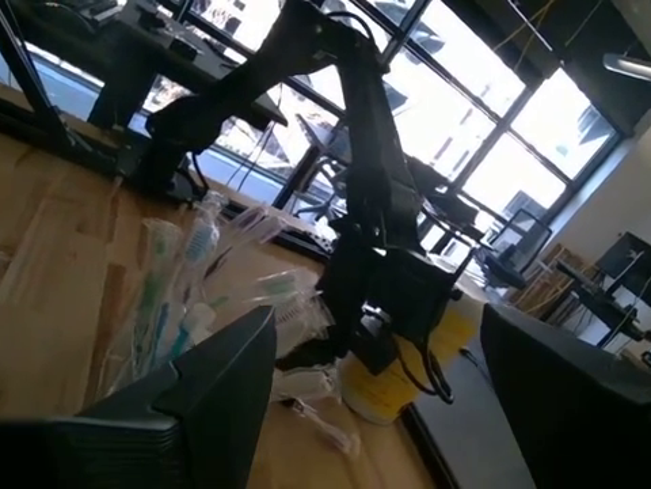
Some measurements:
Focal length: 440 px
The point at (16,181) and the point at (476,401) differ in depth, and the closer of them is the point at (16,181).
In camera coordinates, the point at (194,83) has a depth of 101.8 cm.
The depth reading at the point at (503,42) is 378.0 cm.
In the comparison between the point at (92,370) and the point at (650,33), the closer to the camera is the point at (92,370).
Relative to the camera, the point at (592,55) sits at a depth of 399.4 cm.
